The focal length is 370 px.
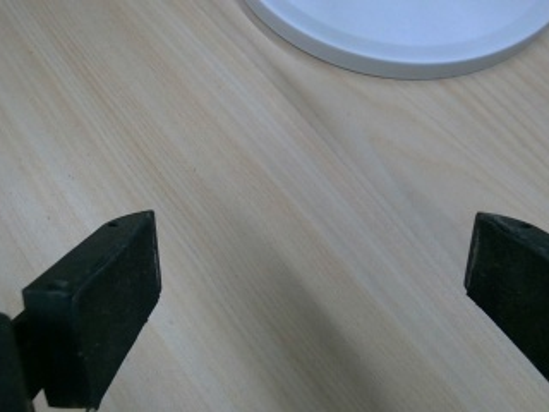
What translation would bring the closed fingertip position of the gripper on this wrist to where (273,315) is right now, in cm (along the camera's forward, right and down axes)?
(4.8, -1.1, 4.0)

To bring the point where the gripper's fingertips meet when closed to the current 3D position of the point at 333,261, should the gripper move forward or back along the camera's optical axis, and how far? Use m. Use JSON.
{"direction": "forward", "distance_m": 0.054}

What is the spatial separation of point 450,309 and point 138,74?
18.9cm

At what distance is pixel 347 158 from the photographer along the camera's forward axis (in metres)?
0.181

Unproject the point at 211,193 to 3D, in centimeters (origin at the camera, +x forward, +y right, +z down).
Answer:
(17.6, -2.9, -0.6)

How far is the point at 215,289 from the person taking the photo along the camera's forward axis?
6.42 inches

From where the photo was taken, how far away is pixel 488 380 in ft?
0.499

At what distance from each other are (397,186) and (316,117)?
0.052 m

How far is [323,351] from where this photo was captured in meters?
0.156

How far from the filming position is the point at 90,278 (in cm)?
6.5

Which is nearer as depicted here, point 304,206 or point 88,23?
point 304,206

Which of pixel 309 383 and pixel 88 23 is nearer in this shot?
pixel 309 383

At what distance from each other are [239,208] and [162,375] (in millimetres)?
77

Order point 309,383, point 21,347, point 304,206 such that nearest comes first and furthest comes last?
point 21,347
point 309,383
point 304,206

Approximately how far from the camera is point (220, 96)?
19.1 centimetres

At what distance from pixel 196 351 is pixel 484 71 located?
0.200 meters

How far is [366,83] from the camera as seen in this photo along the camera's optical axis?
0.634 feet

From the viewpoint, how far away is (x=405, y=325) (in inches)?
6.24

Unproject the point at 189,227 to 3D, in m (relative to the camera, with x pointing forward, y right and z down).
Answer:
(0.171, -0.039, 0.010)

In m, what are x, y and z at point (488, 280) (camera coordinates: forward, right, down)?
(0.091, 0.053, 0.018)

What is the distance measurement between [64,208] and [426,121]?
180 millimetres

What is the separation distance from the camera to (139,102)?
0.624 ft

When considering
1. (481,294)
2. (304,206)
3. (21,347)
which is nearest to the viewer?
(21,347)

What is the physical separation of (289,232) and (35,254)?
0.114 m

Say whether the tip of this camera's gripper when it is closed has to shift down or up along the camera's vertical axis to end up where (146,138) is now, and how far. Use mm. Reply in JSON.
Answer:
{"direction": "up", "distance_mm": 40}

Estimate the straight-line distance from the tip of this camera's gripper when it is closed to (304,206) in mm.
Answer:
62

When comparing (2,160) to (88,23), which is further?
(88,23)
